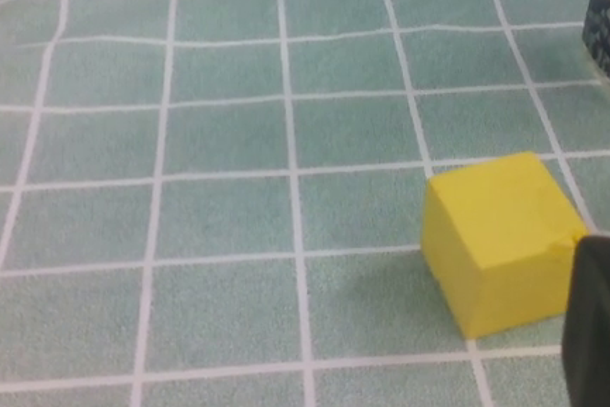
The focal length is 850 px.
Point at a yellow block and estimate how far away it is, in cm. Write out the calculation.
Location: (498, 242)
Opposite edges: (483, 163), (528, 324)
Apparent size = sqrt((528 - 483)**2 + (324 - 163)**2) = 167 px
Physical size ~ 4.9 cm
Distance = focal length * physical size / apparent size = 850 * 4.9 / 167 = 24.9 cm
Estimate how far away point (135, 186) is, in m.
0.295
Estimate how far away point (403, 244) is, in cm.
27.4
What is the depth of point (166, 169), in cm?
30.2
